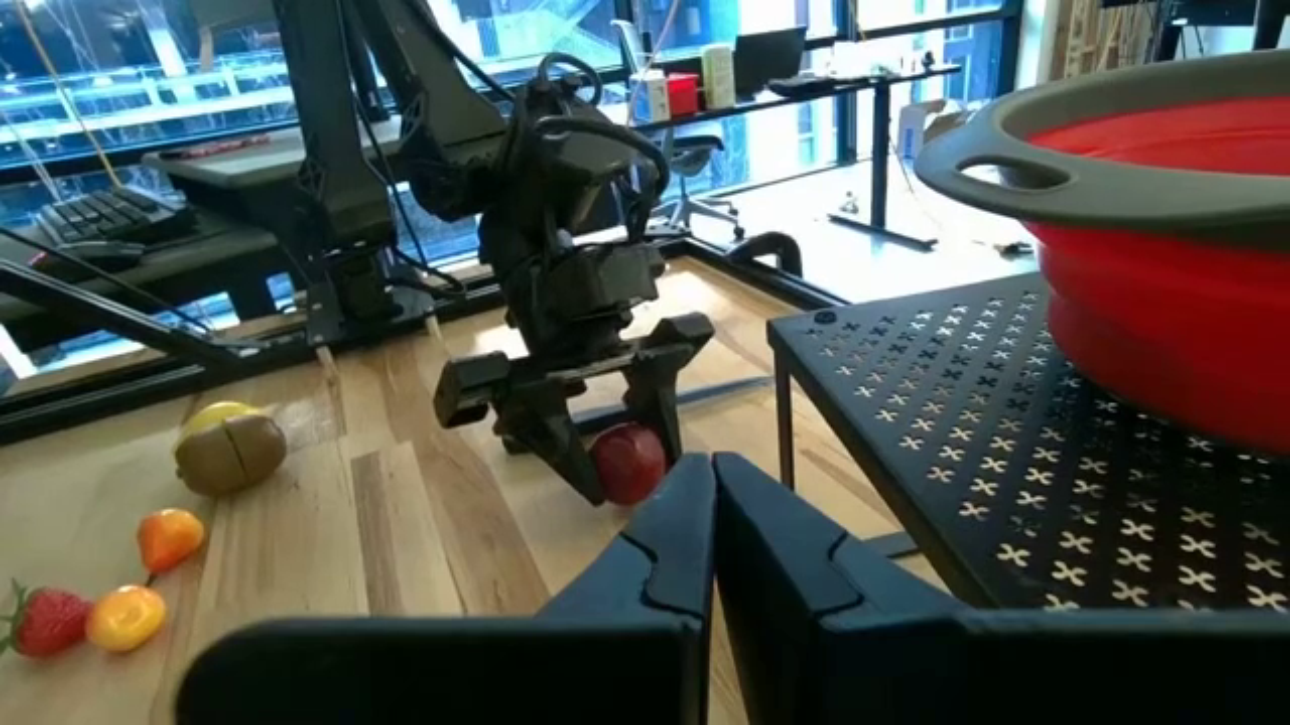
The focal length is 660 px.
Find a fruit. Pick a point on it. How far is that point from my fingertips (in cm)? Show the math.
Where the fingertips would meet: at (721, 473), depth ~ 10.9 cm
Fruit: at (127, 617), depth ~ 33.1 cm
Forward = object depth - fingertip depth = 33.1 - 10.9 = 22.2 cm
Right of the fingertips ~ -28.3 cm
Down from the fingertips ~ 11.2 cm
Total distance = sqrt(forward**2 + right**2 + down**2) = sqrt(22.2**2 + (-28.3)**2 + 11.2**2) = 37.7 cm
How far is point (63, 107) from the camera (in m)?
2.87
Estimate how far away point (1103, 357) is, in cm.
18.3
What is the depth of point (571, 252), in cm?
38.3
